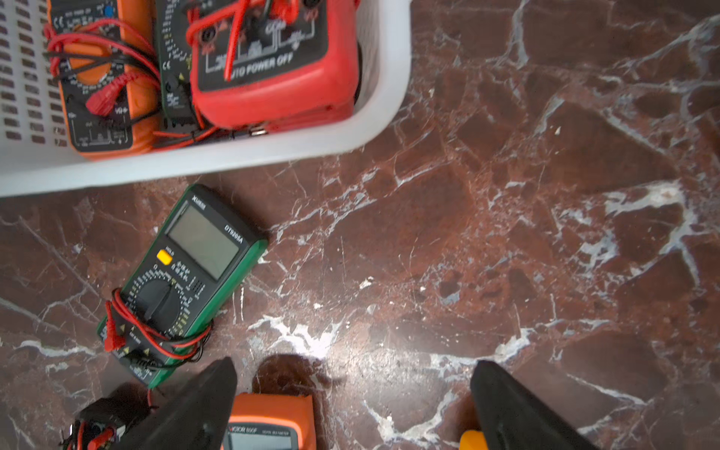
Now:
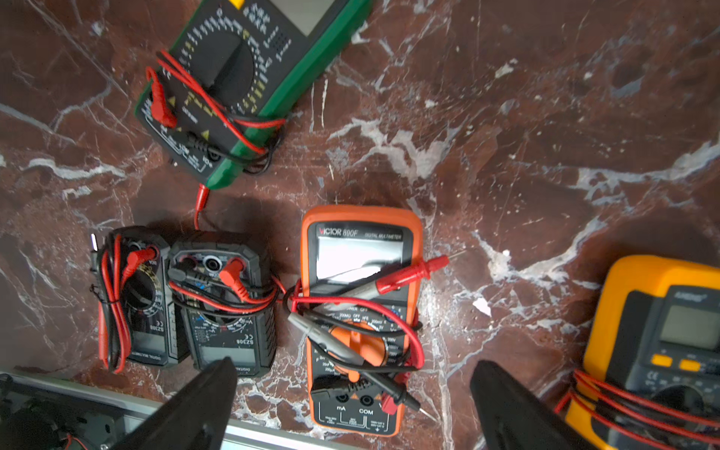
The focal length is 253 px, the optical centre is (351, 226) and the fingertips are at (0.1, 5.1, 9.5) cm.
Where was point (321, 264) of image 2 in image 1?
out of view
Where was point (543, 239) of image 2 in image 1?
[415, 407]
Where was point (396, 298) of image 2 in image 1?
out of view
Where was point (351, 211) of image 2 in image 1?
[252, 414]
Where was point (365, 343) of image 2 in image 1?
out of view
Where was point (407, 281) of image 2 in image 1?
out of view
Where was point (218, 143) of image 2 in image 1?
[155, 357]
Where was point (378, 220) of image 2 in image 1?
[270, 422]
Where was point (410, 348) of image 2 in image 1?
out of view
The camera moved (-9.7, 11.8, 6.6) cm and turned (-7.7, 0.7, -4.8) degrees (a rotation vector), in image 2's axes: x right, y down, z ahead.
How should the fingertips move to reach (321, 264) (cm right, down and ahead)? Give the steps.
Same point in image 1: out of view, so can't triangulate
Depth ≈ 17.2 cm
Right of the camera ≈ -2.0 cm
Down from the camera ≈ 2.4 cm
Offset = (right, down, depth) − fingertips = (-2.0, 2.4, 17.2) − (0.1, 5.1, 9.5) = (-2.1, -2.7, 7.7) cm
Between the fingers? no
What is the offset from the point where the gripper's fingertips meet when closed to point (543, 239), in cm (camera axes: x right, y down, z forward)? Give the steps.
Same point in image 1: (415, 407)
Lens distortion: small
With the camera's turn undone = (415, 407) rotated by (7.7, -0.7, 4.8) degrees = (394, 364)
Shift in x = 394 − 543 = -149 px
Pixels from centre = 394 − 351 = 43 px
Depth = (focal length × move right − pixels from centre × move ahead) ÷ shift = (253 × (-9.7) − 43 × 6.6) ÷ (-149) = (-2454.1 − 283.8) ÷ (-149) = -2737.9 ÷ (-149) = 18.4 cm
Right of the camera = (x − centre x) × depth ÷ focal length = (543 − 351) × 18.4 ÷ 253 = 14.0 cm
Down from the camera = (y − centre y) × depth ÷ focal length = (239 − 226) × 18.4 ÷ 253 = 0.9 cm
Offset = (right, down, depth) − fingertips = (14.0, 0.9, 18.4) − (0.1, 5.1, 9.5) = (13.9, -4.2, 8.9) cm
Between the fingers? no
